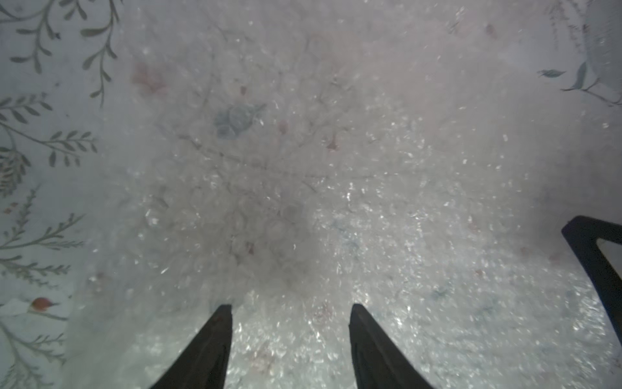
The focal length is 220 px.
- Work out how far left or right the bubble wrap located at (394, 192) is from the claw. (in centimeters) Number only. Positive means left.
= -6.4
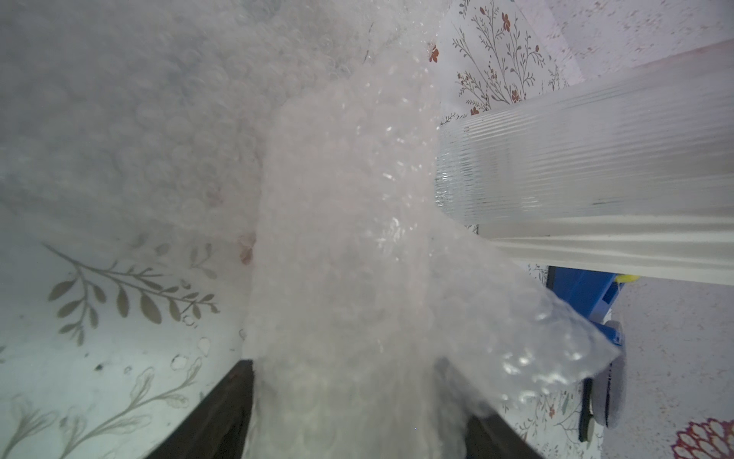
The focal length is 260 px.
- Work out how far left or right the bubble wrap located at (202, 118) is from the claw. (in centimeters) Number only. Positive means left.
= 7.0
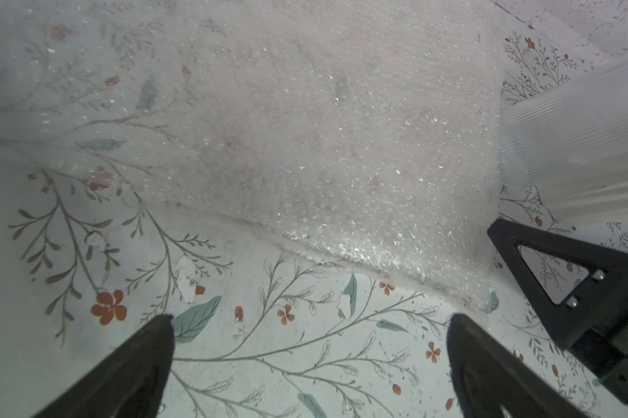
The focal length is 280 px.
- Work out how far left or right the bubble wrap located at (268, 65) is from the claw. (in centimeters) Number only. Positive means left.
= 4.5
